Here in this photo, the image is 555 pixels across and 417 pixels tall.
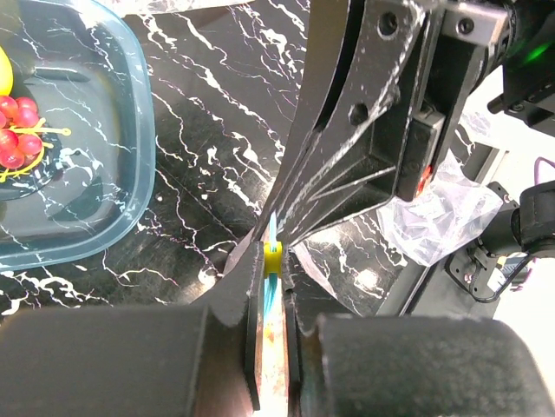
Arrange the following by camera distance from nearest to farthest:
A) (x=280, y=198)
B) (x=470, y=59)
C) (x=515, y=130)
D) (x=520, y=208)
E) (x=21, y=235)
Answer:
(x=470, y=59), (x=280, y=198), (x=21, y=235), (x=520, y=208), (x=515, y=130)

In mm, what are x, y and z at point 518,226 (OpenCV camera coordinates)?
(322, 20, 449)

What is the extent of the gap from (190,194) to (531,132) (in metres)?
0.55

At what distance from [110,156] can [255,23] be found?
27.8 centimetres

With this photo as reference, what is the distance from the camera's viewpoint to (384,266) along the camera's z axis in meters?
0.45

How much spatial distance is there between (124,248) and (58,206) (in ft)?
0.25

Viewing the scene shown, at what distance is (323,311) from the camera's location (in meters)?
0.08

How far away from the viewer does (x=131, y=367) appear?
1.26 inches

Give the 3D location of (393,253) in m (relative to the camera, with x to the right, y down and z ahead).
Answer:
(0.157, 0.057, 0.464)

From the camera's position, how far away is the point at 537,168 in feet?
2.01

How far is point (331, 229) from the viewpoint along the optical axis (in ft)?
1.44

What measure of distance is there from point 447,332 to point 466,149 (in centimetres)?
62.4

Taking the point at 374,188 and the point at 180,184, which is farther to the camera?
the point at 180,184

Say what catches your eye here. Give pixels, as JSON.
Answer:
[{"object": "blue zipper", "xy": [271, 291]}]

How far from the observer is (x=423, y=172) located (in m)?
0.17

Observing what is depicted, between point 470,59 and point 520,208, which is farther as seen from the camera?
point 520,208

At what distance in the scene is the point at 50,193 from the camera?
334 millimetres

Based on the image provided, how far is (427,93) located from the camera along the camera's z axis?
0.15 metres
